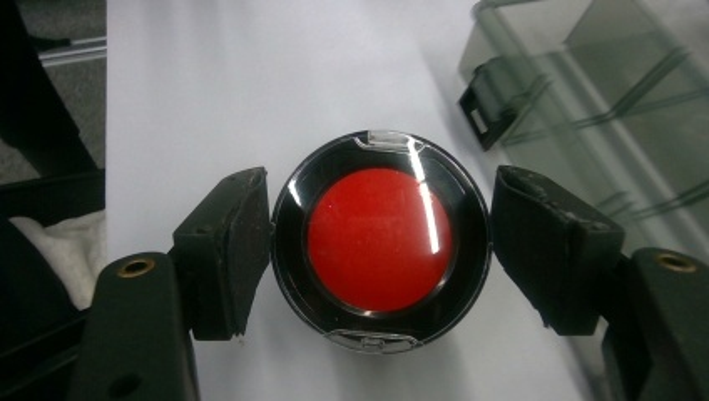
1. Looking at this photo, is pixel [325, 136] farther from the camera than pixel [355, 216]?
Yes.
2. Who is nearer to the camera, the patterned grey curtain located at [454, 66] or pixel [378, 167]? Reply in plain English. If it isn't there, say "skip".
skip
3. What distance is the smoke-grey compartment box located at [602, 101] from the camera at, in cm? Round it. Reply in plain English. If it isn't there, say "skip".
I'd estimate 18 cm.
